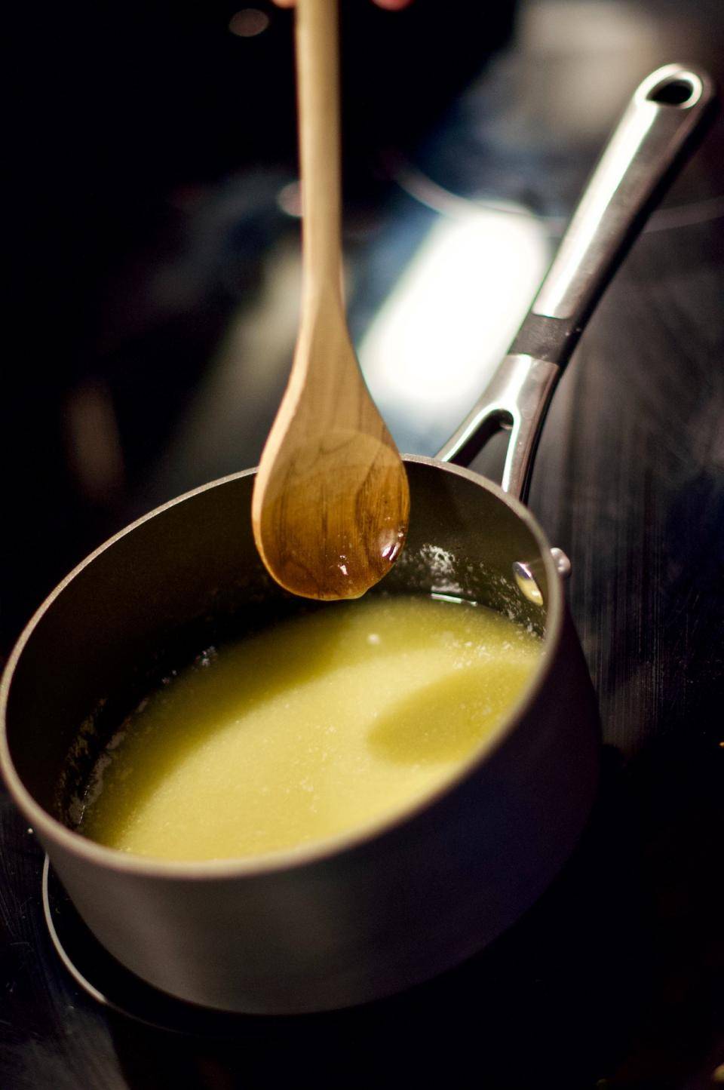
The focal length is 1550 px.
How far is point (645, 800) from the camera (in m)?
0.458
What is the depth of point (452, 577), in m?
0.526
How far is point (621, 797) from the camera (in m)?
0.460
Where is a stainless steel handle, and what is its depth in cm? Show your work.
Pixel: (588, 264)
Endpoints: (467, 463), (689, 68)
Apparent size = √((689 − 467)² + (463 − 68)²) = 453 px
Physical size ≈ 15.0 cm
Depth = focal length × physical size ÷ apparent size = 1550 × 15.0 ÷ 453 = 51.3 cm
